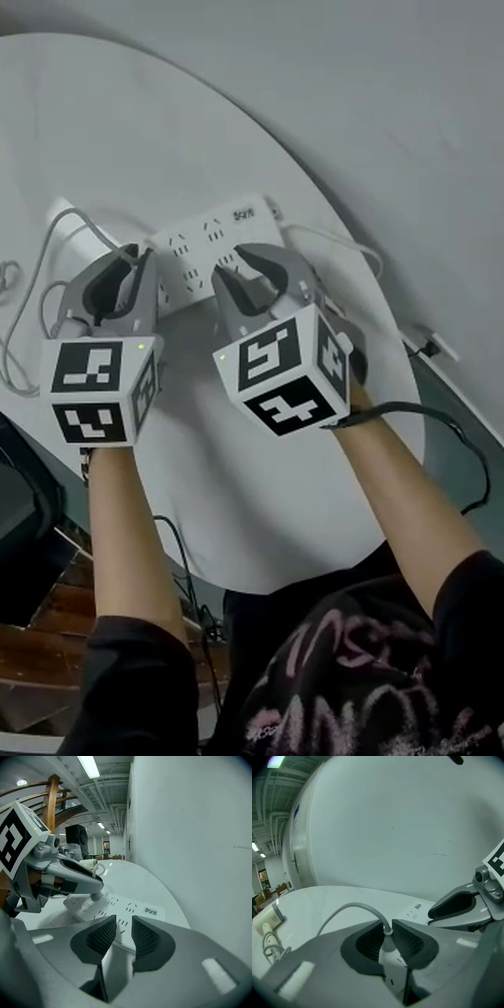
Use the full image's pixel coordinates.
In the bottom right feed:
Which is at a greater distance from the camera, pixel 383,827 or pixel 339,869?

Comparing pixel 339,869 and pixel 383,827, the more distant object is pixel 339,869.

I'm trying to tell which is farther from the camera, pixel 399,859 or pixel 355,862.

Of pixel 399,859 and pixel 355,862, the camera is farther from pixel 355,862.

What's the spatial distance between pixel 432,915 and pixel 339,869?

A string stretched from pixel 432,915 to pixel 339,869 would measure 463 millimetres.

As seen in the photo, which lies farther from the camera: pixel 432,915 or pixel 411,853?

Comparing how far pixel 432,915 and pixel 411,853 are from the camera, the farther is pixel 411,853.

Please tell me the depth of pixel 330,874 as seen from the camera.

Seen from the camera, pixel 330,874 lies at a depth of 461 millimetres.

